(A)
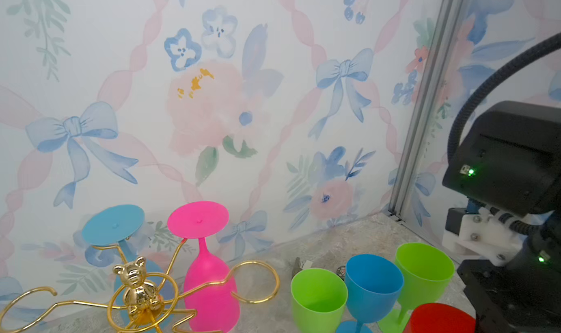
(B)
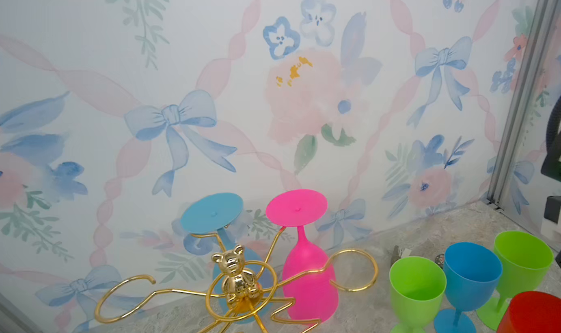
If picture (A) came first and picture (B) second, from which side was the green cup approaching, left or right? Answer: Left.
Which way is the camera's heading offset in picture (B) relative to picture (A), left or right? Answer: Left.
